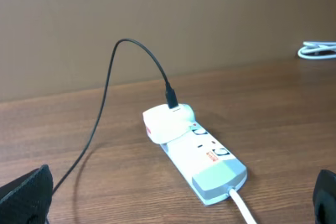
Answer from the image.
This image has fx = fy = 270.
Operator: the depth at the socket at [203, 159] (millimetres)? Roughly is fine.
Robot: 337 millimetres
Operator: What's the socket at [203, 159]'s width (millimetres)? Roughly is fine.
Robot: 65 millimetres
